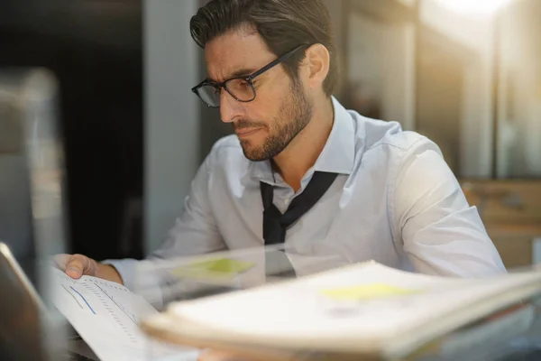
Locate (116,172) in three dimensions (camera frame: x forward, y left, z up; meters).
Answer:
(1.16, 0.30, 0.02)

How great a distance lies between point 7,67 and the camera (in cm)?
88

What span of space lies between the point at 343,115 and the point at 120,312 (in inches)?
23.0

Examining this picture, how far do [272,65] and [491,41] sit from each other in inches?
23.1

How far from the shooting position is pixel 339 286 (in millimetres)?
692

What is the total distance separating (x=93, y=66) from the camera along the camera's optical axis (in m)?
1.09

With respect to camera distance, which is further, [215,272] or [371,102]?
[371,102]

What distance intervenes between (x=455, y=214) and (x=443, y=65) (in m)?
0.37

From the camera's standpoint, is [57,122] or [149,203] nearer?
[57,122]

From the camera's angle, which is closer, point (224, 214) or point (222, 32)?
point (222, 32)

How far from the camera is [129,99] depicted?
1.17 meters

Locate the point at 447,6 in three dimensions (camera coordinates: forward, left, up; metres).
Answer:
(1.24, -0.37, 0.36)

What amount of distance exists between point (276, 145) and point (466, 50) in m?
0.49

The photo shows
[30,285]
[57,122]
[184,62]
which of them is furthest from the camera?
[184,62]

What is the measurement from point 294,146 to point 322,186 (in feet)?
0.32

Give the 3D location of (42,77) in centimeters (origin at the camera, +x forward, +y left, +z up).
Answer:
(91, 35, 16)

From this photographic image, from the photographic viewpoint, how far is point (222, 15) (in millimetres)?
1034

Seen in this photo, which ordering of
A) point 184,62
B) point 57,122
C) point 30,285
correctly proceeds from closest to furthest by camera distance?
1. point 30,285
2. point 57,122
3. point 184,62

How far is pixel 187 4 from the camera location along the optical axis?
1111mm

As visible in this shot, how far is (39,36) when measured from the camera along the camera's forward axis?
1006mm

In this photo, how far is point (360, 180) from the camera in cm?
116

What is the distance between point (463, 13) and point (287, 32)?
17.8 inches

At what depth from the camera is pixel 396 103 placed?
1223 mm
